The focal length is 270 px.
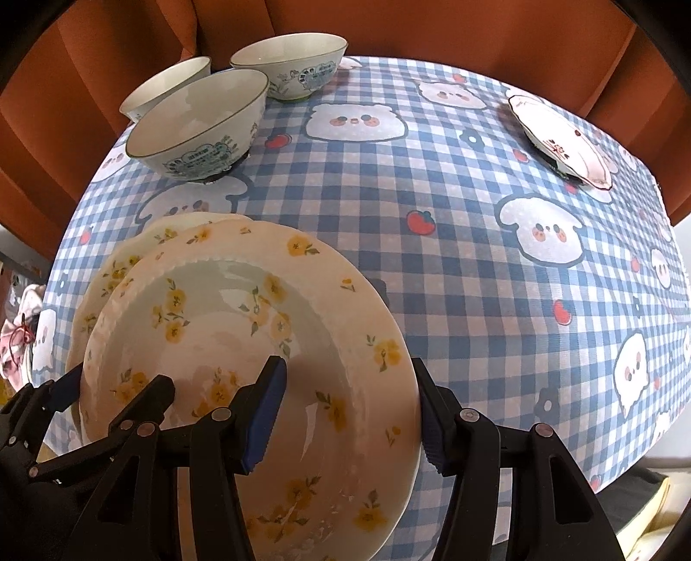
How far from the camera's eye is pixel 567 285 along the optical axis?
171 millimetres

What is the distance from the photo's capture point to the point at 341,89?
0.252 metres

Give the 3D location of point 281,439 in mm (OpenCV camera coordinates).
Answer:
(-30, 68, 111)

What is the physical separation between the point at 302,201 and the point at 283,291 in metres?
0.101

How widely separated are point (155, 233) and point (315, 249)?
12.0 cm

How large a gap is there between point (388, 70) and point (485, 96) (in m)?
0.148

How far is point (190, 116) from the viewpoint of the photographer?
0.173 m

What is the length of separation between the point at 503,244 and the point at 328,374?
0.170 m

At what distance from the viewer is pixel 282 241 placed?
123 mm

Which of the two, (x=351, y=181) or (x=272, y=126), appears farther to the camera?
(x=272, y=126)

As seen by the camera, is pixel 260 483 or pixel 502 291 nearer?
pixel 260 483

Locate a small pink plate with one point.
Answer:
[562, 143]

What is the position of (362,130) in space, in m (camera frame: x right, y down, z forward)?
(0.018, -0.159, 0.221)

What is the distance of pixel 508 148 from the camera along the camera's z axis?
8.79 inches

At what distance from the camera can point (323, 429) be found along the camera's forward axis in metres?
0.104

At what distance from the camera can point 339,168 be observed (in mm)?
203

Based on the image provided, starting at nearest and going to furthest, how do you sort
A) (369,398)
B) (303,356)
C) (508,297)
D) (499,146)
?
1. (369,398)
2. (303,356)
3. (508,297)
4. (499,146)

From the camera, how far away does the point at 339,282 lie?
0.112m

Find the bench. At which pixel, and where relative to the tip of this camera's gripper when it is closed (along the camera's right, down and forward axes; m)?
(432, 181), offset (0.073, -0.132, 0.071)
